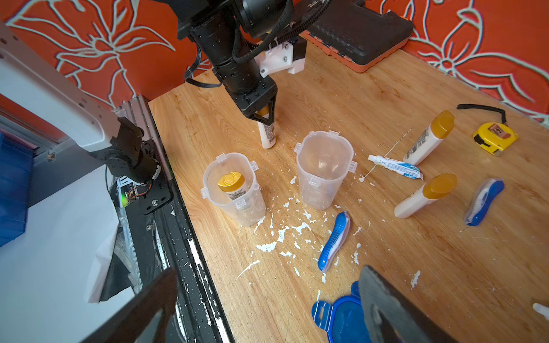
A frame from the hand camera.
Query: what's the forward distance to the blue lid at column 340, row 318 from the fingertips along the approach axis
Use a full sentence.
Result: The gripper's remaining advance to be level with the blue lid at column 340, row 318 is 10.5 cm.
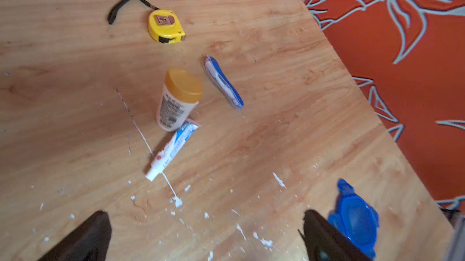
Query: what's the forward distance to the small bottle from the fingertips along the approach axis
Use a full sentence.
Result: The gripper's remaining advance to be level with the small bottle is 11.8 cm.
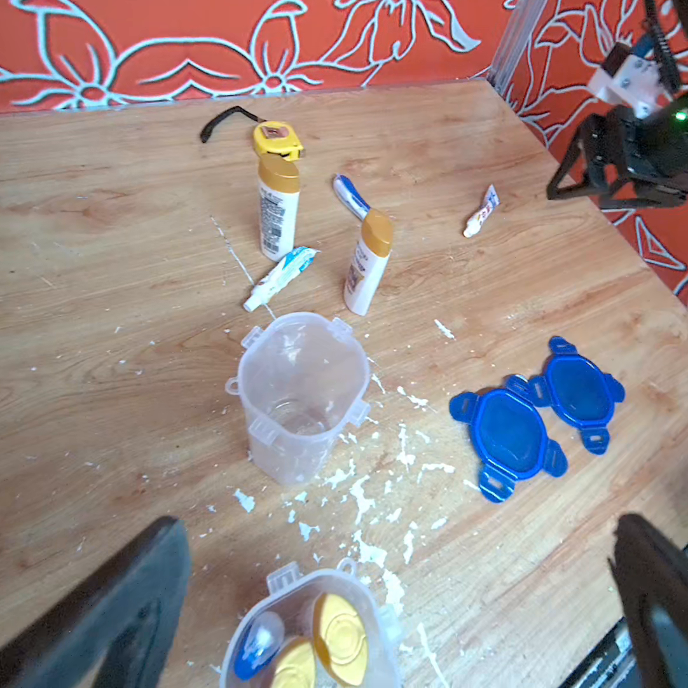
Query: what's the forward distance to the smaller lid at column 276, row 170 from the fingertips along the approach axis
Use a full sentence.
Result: The gripper's remaining advance to be level with the smaller lid at column 276, row 170 is 33.2 cm.
